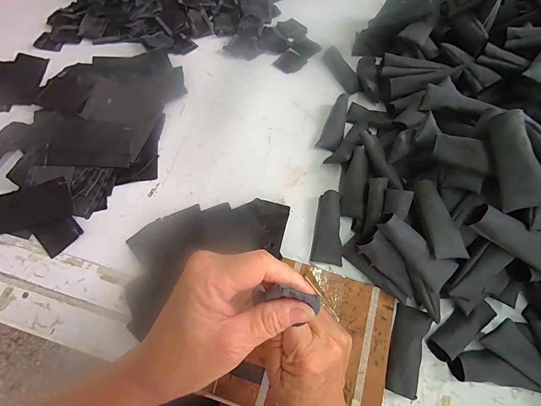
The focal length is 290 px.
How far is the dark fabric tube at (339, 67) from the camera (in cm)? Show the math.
Opposite edges: (325, 50), (358, 91)
True size ≈ 10.1 cm
Size in pixels = sqrt((358 - 325)^2 + (91 - 50)^2) = 53 px
Distance from the camera = focal length * true size / size in pixels = 290 * 10.1 / 53 = 55.3 cm
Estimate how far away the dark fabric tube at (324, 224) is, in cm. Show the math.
Opposite edges: (329, 189), (326, 264)
True size ≈ 10.7 cm
Size in pixels = sqrt((329 - 326)^2 + (264 - 189)^2) = 75 px
Distance from the camera = focal length * true size / size in pixels = 290 * 10.7 / 75 = 41.4 cm
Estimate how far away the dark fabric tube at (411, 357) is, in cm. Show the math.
Opposite edges: (416, 308), (397, 394)
True size ≈ 10.7 cm
Size in pixels = sqrt((416 - 397)^2 + (394 - 308)^2) = 88 px
Distance from the camera = focal length * true size / size in pixels = 290 * 10.7 / 88 = 35.3 cm
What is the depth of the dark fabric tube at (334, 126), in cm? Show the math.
Opposite edges: (348, 94), (323, 149)
True size ≈ 10.3 cm
Size in pixels = sqrt((348 - 323)^2 + (149 - 94)^2) = 60 px
Distance from the camera = focal length * true size / size in pixels = 290 * 10.3 / 60 = 49.8 cm
